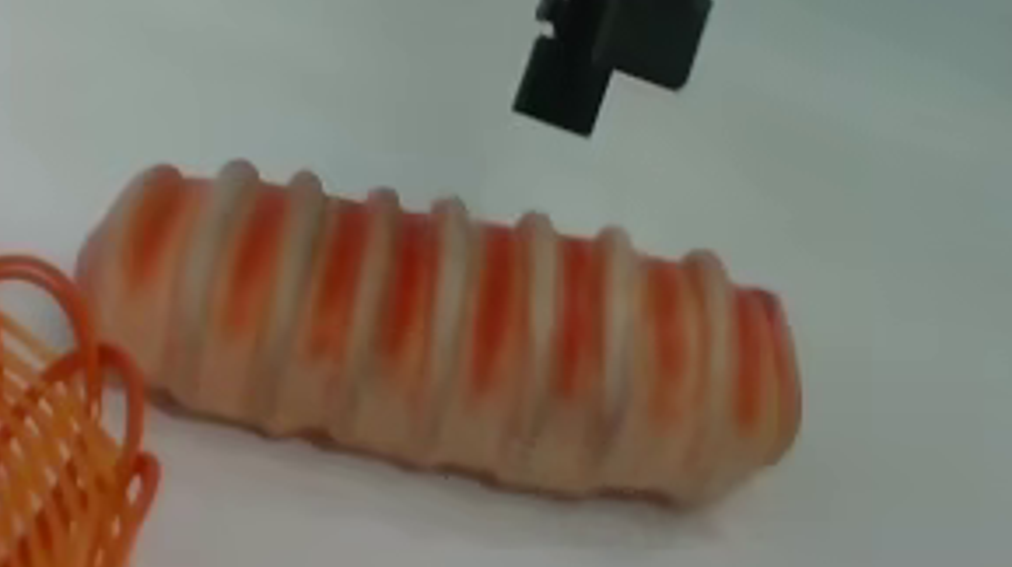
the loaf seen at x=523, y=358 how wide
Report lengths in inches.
2.1 inches
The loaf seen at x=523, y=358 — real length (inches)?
6.0 inches
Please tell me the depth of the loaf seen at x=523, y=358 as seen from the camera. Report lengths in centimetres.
42.4 centimetres
